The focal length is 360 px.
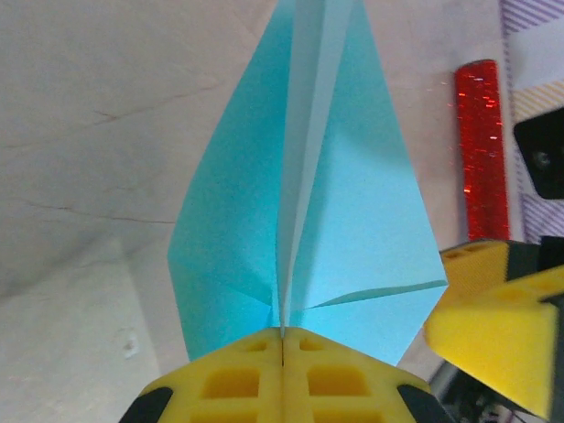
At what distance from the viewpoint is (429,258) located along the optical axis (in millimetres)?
113

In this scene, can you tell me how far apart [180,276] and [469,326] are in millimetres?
96

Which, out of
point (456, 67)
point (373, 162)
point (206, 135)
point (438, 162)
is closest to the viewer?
point (373, 162)

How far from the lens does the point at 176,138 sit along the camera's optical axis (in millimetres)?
162

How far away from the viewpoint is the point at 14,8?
0.398 ft

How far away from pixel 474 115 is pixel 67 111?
0.368 metres

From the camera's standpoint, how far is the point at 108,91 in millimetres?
142

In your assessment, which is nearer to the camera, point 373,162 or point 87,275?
point 373,162

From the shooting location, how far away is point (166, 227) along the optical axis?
15.7 centimetres

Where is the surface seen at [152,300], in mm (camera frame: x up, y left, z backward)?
(-38, 55, -152)

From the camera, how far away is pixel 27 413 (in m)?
0.121

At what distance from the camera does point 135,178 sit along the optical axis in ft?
0.488

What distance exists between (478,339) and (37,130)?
0.545 feet

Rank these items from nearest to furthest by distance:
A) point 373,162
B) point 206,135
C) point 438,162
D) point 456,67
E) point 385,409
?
point 385,409 → point 373,162 → point 206,135 → point 438,162 → point 456,67

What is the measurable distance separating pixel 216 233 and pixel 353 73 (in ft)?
0.195

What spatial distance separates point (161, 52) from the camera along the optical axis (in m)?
0.158

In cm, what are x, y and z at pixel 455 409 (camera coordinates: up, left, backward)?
(-19.6, -17.2, -35.3)

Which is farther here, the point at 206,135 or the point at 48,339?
the point at 206,135

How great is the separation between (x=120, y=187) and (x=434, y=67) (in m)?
0.330

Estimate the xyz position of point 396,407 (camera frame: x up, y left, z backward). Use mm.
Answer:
(-31, -18, -57)

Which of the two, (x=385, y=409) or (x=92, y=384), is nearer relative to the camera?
(x=385, y=409)

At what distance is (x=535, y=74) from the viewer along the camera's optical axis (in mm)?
561

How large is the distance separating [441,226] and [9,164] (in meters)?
0.345
